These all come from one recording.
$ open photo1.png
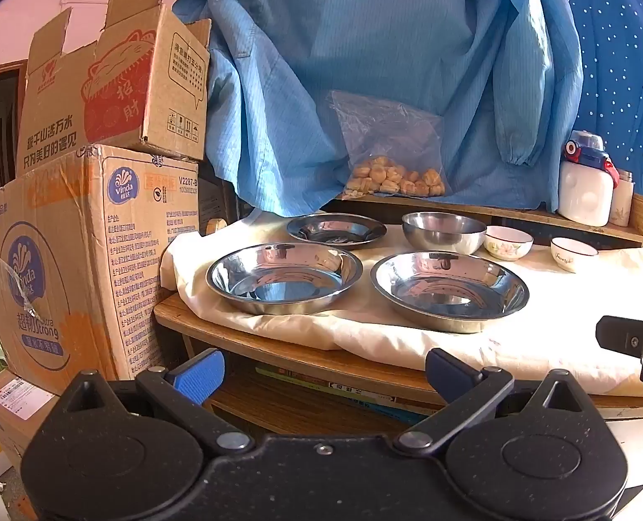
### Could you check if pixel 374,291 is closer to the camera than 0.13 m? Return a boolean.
False

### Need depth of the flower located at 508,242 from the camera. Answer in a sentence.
The image puts the flower located at 508,242 at a depth of 0.39 m.

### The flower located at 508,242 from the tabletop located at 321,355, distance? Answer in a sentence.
The actual distance between the flower located at 508,242 and the tabletop located at 321,355 is close to 0.32 m.

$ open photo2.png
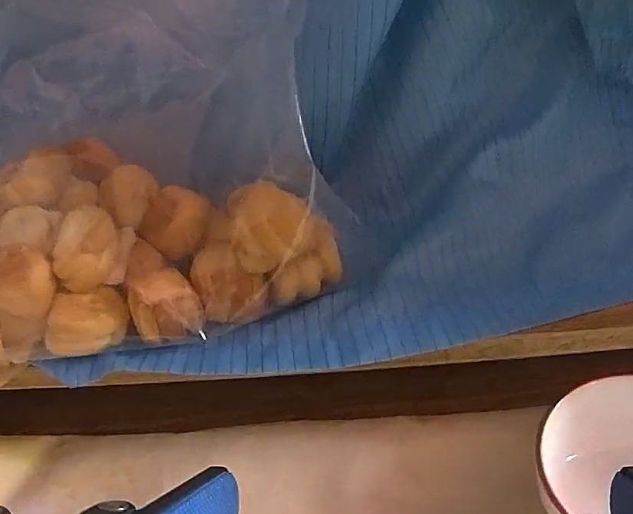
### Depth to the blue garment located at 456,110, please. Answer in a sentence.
The range from the camera to the blue garment located at 456,110 is 0.24 m.

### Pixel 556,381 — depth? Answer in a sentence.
The estimated depth of pixel 556,381 from the camera is 0.23 m.

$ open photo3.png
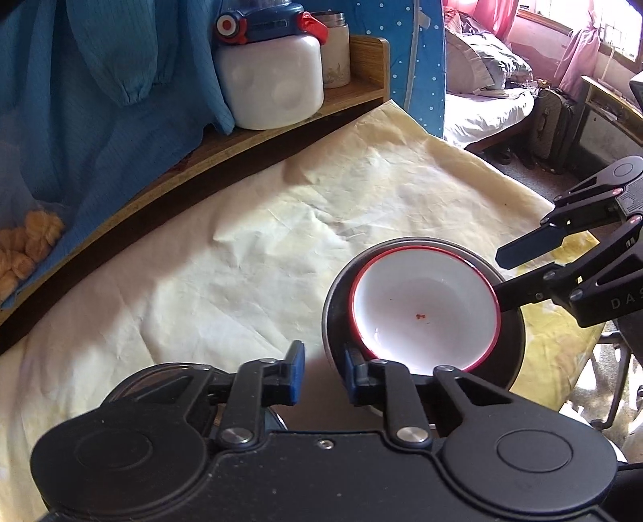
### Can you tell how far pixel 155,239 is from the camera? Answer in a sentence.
From where the picture was taken, pixel 155,239 is about 0.28 m away.

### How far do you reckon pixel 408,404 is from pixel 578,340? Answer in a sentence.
Pixel 578,340 lies at a distance from pixel 408,404 of about 0.20 m.

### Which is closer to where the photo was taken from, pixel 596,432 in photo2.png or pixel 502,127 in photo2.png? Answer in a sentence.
Pixel 596,432 in photo2.png and pixel 502,127 in photo2.png differ in depth, and the closer of them is pixel 596,432 in photo2.png.

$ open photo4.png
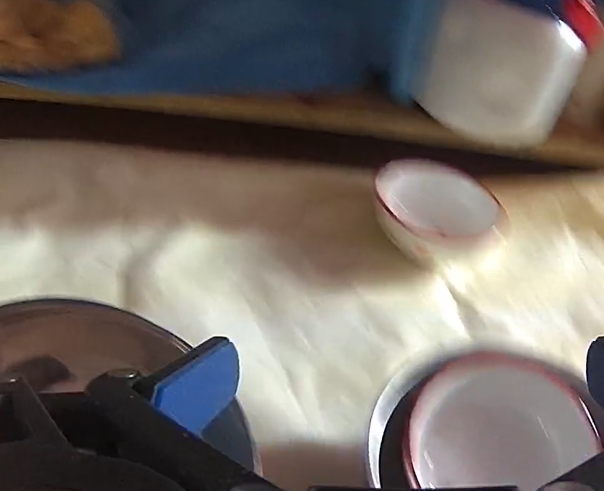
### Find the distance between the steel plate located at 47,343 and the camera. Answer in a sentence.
The distance between the lens and the steel plate located at 47,343 is 0.23 m.

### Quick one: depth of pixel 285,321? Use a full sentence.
The distance from the camera to pixel 285,321 comes out to 0.29 m.

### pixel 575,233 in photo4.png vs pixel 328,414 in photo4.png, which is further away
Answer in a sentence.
Of pixel 575,233 in photo4.png and pixel 328,414 in photo4.png, the one sitting further away is pixel 575,233 in photo4.png.

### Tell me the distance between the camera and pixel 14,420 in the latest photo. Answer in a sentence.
Pixel 14,420 in the latest photo has a depth from the camera of 0.09 m.

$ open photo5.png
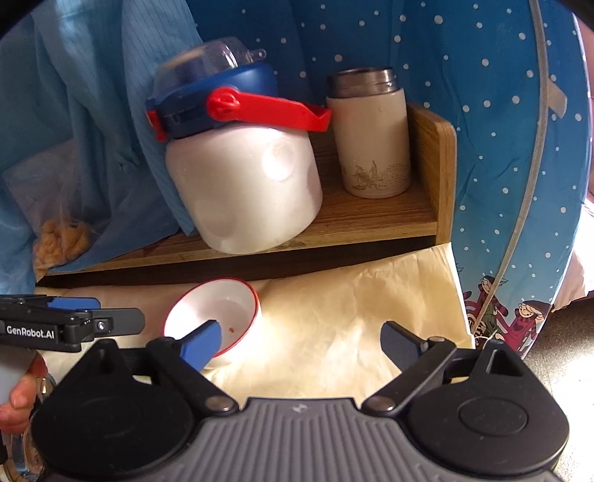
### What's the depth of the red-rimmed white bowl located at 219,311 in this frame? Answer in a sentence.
The distance from the camera to the red-rimmed white bowl located at 219,311 is 0.24 m.

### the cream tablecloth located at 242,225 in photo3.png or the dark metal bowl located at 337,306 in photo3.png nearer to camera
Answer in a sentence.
Out of the cream tablecloth located at 242,225 in photo3.png and the dark metal bowl located at 337,306 in photo3.png, closest to the camera is the dark metal bowl.

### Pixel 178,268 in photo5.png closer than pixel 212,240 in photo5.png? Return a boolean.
False

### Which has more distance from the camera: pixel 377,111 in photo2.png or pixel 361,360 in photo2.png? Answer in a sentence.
Given pixel 361,360 in photo2.png and pixel 377,111 in photo2.png, the farther one from the lens is pixel 377,111 in photo2.png.

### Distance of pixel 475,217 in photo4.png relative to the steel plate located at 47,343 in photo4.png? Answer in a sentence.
The direct distance between the steel plate located at 47,343 in photo4.png and pixel 475,217 in photo4.png works out to 0.28 m.

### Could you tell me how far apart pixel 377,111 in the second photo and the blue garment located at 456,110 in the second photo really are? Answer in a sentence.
Pixel 377,111 in the second photo and the blue garment located at 456,110 in the second photo sit about 0.03 m from each other.

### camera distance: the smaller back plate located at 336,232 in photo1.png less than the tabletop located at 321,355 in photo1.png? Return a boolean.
False

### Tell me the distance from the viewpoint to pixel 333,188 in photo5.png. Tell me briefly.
The depth of pixel 333,188 in photo5.png is 0.26 m.

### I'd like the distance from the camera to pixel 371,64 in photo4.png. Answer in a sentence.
Relative to the camera, pixel 371,64 in photo4.png sits at a depth of 0.38 m.

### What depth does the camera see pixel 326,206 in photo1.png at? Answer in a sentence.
In camera coordinates, pixel 326,206 in photo1.png has a depth of 0.58 m.

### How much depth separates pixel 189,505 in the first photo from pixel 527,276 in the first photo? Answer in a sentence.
From the camera, pixel 527,276 in the first photo is more distant than pixel 189,505 in the first photo by 0.31 m.

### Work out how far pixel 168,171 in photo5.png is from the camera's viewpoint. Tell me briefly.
Pixel 168,171 in photo5.png sits 0.19 m from the camera.

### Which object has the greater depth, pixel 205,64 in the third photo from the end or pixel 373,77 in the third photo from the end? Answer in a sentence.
Seen from the camera, of pixel 205,64 in the third photo from the end and pixel 373,77 in the third photo from the end the further one is pixel 373,77 in the third photo from the end.

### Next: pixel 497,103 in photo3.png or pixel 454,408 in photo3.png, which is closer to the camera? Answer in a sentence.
Of pixel 454,408 in photo3.png and pixel 497,103 in photo3.png, the one nearer the lens is pixel 454,408 in photo3.png.

